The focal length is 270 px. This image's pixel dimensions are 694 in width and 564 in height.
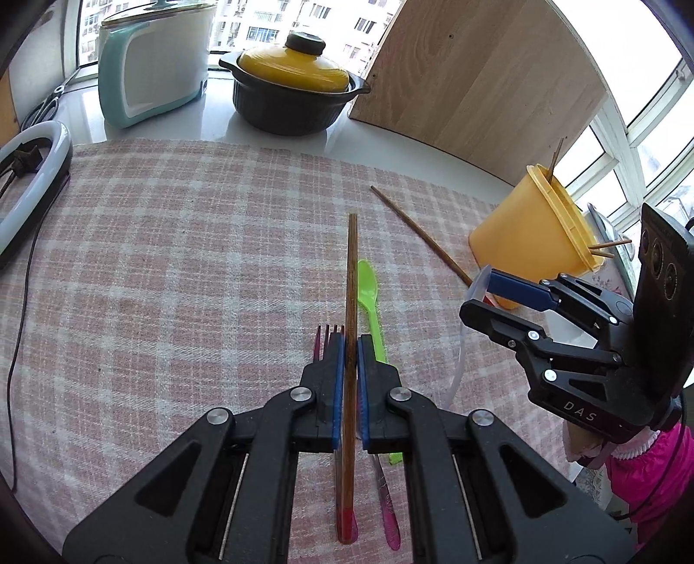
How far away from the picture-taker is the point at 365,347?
10.6cm

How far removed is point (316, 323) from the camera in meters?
0.205

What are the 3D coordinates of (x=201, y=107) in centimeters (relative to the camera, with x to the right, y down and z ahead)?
(-20.2, -22.8, 27.2)

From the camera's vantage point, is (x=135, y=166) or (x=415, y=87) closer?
(x=135, y=166)

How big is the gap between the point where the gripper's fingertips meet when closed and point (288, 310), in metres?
0.084

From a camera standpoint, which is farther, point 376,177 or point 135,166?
point 376,177

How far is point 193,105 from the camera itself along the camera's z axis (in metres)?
0.270

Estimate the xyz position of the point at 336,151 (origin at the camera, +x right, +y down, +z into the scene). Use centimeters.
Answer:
(-1.5, -16.0, 32.1)

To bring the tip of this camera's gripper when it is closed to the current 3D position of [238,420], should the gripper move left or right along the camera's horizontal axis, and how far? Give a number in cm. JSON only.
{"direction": "left", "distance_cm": 3.4}

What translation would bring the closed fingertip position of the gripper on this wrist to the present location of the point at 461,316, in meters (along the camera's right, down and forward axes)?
(0.070, -0.009, 0.023)

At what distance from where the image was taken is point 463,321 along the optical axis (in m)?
0.153

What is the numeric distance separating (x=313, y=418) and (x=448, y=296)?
0.236m

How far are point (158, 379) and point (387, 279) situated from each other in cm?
21.3

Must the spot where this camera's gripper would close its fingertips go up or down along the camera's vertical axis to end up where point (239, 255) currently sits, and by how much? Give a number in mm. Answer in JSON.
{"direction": "up", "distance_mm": 50}

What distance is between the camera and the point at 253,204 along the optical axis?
0.232 meters

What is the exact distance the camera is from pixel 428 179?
0.377m

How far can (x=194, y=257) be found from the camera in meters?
0.188

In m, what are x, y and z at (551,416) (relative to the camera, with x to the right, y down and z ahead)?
(0.290, 0.202, 0.258)

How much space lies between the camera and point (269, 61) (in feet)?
0.709

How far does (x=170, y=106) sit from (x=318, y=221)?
264mm

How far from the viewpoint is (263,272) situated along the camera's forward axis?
0.677 ft

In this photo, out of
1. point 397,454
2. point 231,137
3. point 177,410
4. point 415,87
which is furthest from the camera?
point 415,87

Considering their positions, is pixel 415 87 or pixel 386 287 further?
pixel 415 87

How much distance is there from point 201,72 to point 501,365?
53.5cm

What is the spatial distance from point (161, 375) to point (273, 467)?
14.5cm

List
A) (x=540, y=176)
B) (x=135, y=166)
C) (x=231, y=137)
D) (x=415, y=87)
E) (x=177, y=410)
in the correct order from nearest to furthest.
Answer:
(x=177, y=410)
(x=135, y=166)
(x=540, y=176)
(x=231, y=137)
(x=415, y=87)

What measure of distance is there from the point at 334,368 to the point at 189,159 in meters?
0.261
